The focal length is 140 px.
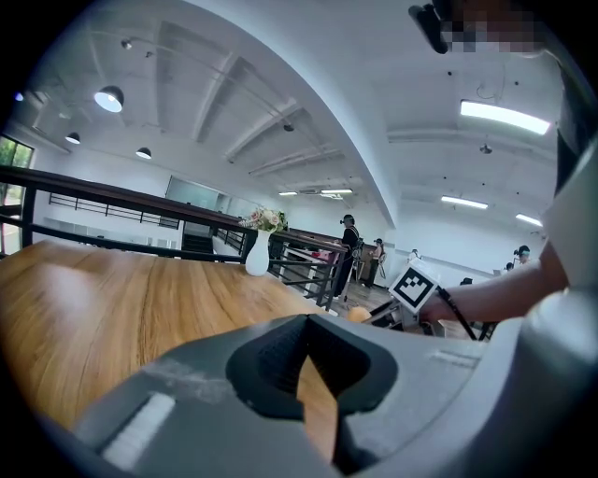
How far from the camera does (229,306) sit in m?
0.321

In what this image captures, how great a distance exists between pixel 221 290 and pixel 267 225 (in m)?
0.297

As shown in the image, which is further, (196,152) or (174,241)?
(196,152)

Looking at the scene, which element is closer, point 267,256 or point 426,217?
point 267,256

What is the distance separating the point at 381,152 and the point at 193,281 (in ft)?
10.452

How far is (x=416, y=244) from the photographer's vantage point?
12.321 feet

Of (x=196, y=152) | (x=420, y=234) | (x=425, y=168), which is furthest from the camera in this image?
(x=196, y=152)

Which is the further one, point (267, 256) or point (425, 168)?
point (425, 168)

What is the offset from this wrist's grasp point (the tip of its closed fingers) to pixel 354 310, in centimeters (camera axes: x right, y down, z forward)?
(12.1, 11.6, 20.2)

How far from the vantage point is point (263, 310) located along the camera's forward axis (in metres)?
0.354

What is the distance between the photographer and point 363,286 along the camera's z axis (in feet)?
13.996

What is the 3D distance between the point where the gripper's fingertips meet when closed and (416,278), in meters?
0.213

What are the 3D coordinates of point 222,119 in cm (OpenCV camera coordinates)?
(-225.4, -348.6, 298.3)

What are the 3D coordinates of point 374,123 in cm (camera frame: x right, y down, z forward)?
(122.4, -198.7, 181.0)

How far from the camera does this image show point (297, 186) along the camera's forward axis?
5.374m

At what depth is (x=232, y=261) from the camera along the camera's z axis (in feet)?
2.552

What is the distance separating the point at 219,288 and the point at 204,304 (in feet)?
0.356

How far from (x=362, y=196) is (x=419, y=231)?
231.6 cm

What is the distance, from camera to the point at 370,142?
5.800 feet

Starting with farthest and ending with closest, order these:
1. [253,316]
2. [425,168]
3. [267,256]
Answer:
[425,168]
[267,256]
[253,316]

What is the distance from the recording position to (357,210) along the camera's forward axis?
5.028m

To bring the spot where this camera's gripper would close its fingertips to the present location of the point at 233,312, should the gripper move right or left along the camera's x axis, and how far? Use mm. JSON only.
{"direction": "left", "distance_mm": 175}

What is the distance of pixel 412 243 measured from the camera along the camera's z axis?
3839 millimetres

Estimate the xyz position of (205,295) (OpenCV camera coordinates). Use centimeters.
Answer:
(-26.3, 14.9, 32.7)

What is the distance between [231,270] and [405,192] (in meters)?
5.231

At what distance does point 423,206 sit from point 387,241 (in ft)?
5.648

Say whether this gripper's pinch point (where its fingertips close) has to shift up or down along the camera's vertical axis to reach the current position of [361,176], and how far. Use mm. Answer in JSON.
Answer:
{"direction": "up", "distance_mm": 1049}
